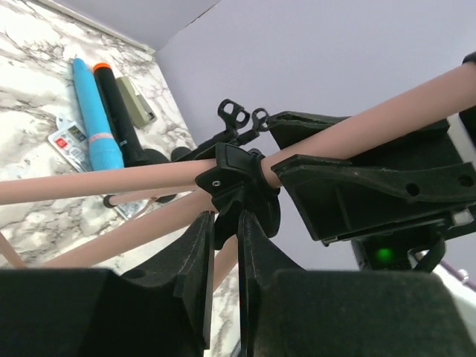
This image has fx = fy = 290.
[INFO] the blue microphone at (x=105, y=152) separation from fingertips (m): 0.338
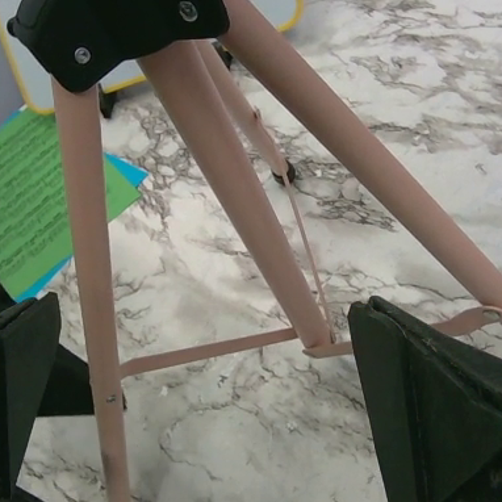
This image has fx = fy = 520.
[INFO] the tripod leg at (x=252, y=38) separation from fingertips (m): 0.076
